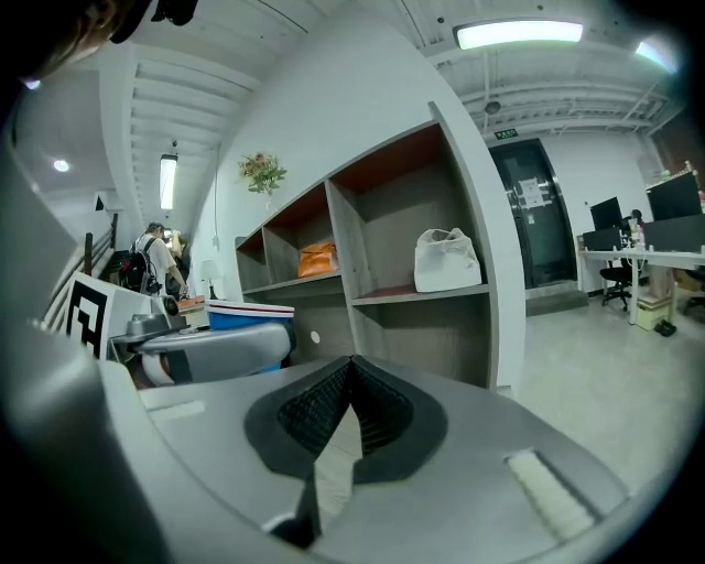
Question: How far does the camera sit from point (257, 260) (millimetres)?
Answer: 780 millimetres

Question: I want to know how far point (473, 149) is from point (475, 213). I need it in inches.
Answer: 8.9 inches

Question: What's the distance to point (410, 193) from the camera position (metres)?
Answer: 0.369 metres

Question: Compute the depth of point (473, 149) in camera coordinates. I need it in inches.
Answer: 10.5 inches

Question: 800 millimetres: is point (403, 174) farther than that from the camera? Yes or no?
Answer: no

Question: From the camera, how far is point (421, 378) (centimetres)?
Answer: 7.6 centimetres

